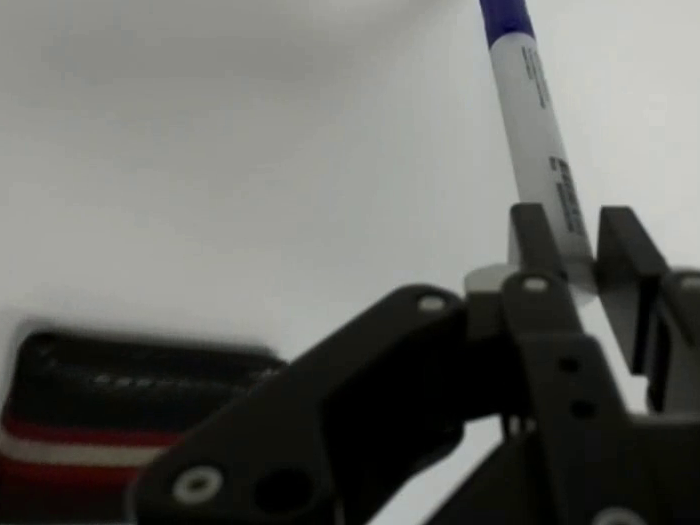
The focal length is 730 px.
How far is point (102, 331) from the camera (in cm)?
30.4
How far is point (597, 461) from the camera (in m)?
0.078
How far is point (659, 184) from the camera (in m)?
0.368
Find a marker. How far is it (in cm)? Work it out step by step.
Pixel: (541, 164)
Edge pixels: (507, 135), (556, 122)
Size in pixels = √((556 − 507)² + (135 − 122)²) = 51 px
True size ≈ 1.3 cm
Distance = focal length × true size / size in pixels = 730 × 1.3 / 51 = 18.6 cm
